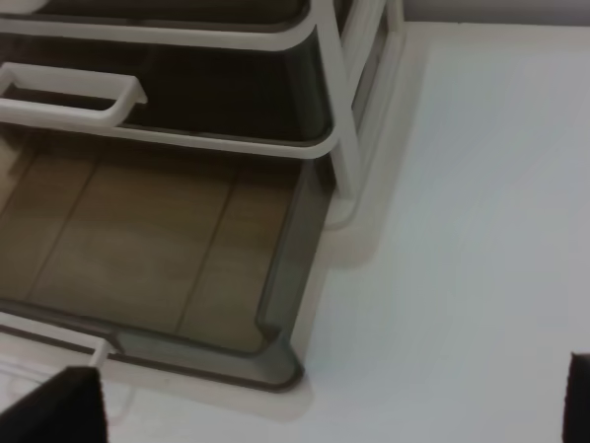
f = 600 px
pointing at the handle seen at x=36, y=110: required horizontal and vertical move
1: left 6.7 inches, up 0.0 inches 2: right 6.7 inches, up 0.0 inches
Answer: 1
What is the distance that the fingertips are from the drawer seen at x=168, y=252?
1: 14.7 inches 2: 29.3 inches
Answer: 1
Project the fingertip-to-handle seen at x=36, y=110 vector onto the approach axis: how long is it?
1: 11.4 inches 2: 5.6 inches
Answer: 1
